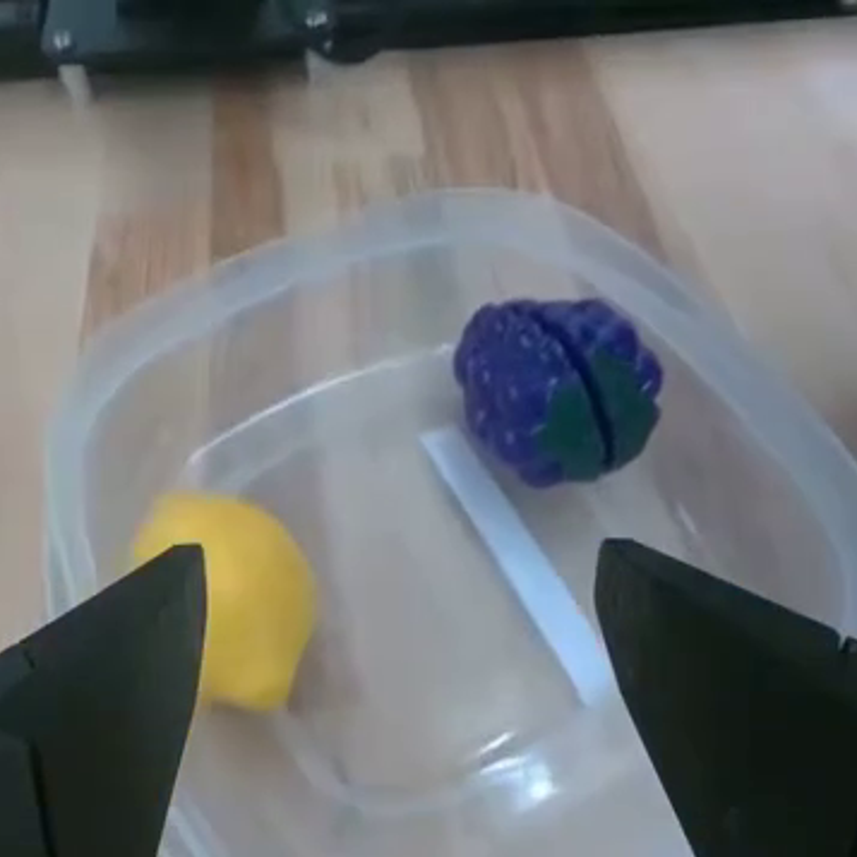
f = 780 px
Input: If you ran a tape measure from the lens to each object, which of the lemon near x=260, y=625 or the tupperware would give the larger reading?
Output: the tupperware
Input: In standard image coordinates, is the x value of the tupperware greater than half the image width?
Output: no
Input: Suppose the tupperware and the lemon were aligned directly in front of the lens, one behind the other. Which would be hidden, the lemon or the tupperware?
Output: the tupperware
